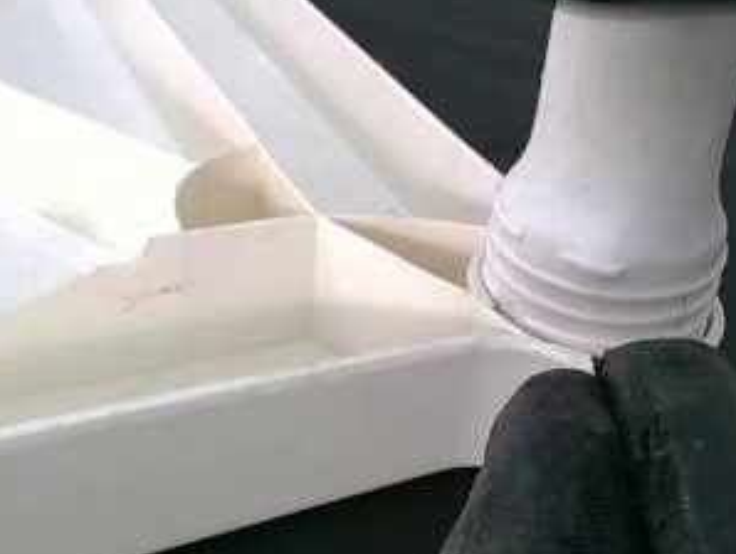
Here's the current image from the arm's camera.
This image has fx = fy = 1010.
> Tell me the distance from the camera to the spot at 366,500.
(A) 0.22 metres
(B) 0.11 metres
A
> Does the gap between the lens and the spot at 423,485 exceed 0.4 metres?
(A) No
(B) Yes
A
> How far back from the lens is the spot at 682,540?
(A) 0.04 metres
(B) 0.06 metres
B
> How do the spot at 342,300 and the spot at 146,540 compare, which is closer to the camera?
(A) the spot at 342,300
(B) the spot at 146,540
B
